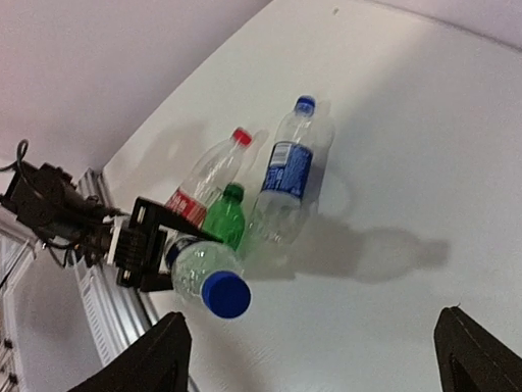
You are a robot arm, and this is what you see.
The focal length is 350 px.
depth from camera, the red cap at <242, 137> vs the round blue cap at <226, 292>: farther
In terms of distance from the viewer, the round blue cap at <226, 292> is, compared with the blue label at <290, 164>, closer.
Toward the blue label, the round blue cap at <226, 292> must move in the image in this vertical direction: up.
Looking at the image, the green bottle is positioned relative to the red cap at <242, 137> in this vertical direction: down.
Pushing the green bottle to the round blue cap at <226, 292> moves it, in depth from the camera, closer
